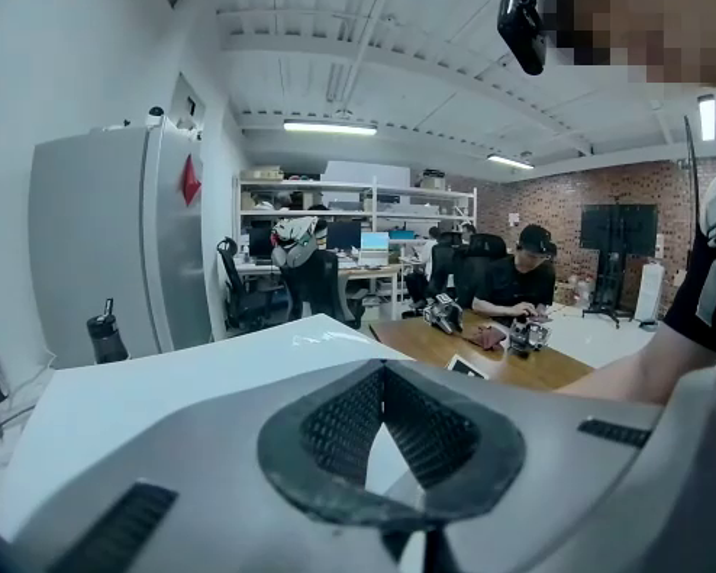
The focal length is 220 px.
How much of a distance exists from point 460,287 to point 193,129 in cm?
228.2

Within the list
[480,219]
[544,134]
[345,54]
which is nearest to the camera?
[345,54]

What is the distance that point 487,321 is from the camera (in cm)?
97.8

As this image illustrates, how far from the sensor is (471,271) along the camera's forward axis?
1.480 m

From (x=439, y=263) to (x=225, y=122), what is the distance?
310.4 cm

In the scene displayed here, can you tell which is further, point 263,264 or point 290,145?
point 290,145

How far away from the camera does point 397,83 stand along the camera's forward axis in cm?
183.3

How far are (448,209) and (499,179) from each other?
4.773ft

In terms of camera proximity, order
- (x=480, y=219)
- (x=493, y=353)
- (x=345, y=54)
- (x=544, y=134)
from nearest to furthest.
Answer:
(x=493, y=353) < (x=345, y=54) < (x=544, y=134) < (x=480, y=219)

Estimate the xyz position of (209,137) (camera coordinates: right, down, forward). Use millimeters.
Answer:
(-1246, -1158, 1365)

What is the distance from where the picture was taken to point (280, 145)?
9.894 feet

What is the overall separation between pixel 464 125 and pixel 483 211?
2.776 meters

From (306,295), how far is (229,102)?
2.807 metres

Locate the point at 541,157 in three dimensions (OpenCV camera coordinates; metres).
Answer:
(3.657, -2.494, 3.027)

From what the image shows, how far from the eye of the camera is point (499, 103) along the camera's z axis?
170.3 centimetres

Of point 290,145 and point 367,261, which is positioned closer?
point 367,261

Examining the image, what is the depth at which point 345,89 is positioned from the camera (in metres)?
1.990

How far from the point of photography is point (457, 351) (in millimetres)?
773

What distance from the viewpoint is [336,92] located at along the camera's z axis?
207.0 centimetres

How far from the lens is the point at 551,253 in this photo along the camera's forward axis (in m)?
0.926

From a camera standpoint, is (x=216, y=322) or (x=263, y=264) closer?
(x=216, y=322)

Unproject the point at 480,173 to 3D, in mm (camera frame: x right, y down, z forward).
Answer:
(2510, -2289, 3704)

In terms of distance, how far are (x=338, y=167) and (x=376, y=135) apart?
3.033 feet
